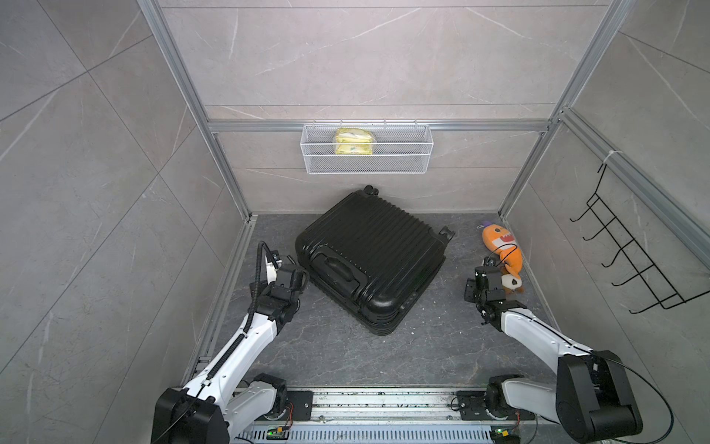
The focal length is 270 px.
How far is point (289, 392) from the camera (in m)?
0.768
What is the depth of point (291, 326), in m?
0.904
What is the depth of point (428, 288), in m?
0.982
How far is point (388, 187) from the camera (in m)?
1.186
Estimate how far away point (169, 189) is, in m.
0.786
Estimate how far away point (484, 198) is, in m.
1.207
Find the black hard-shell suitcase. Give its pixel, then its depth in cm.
(368, 255), 80.8 cm
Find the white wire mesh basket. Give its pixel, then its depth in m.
(341, 149), 0.881 m
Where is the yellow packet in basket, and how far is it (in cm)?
(349, 140), 89.5 cm
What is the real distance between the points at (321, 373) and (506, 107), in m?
1.043
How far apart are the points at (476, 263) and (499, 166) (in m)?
0.405
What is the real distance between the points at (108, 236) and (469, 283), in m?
0.933
